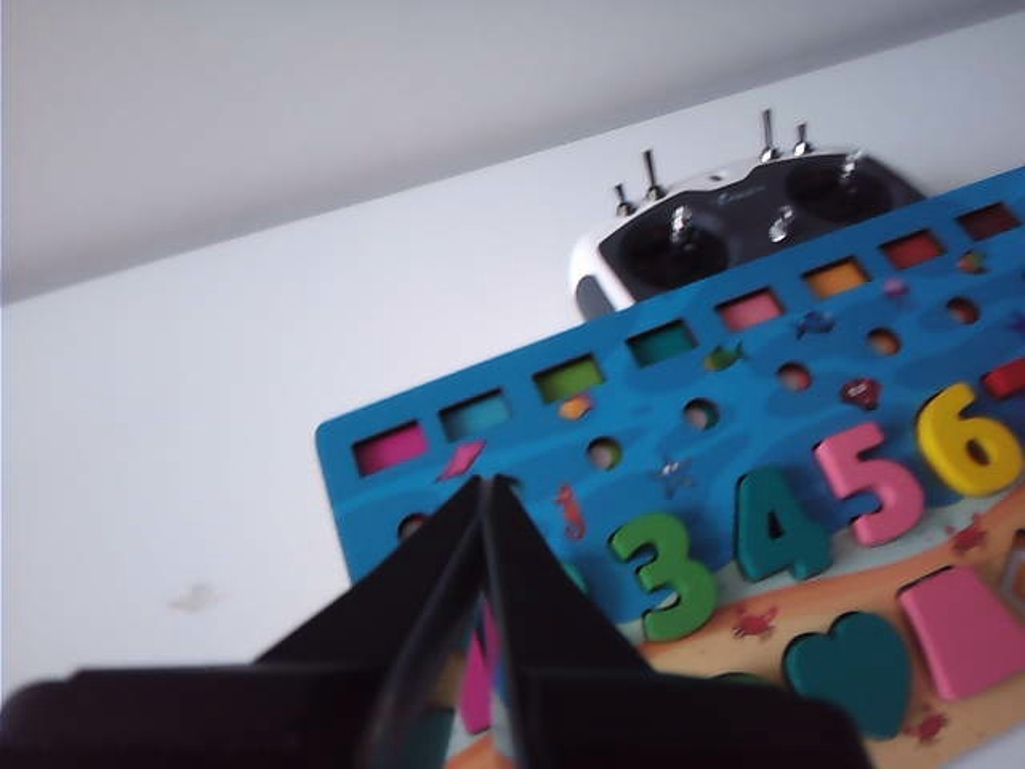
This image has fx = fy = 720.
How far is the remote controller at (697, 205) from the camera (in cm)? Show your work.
True size ≈ 13.9 cm
Opposite edges: (574, 251), (852, 150)
Size in the image = √((852 − 574)² + (251 − 150)²) = 296 px
Distance from the camera = focal length × true size ÷ size in the image = 720 × 13.9 ÷ 296 = 33.8 cm
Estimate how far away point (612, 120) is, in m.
0.536
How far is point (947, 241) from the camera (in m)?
0.292
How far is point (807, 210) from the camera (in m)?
0.322
